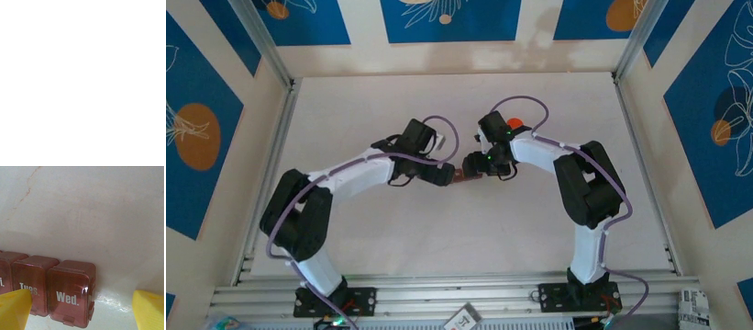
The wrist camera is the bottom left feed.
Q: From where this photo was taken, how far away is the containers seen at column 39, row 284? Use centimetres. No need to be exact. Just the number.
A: 9
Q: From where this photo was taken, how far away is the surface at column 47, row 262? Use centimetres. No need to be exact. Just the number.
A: 9
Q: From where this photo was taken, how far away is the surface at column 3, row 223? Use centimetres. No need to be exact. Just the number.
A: 11
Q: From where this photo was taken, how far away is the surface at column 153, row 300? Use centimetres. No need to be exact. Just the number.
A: 8
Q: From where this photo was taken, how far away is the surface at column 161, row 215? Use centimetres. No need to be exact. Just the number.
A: 8
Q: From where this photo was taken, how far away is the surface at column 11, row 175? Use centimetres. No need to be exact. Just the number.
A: 10
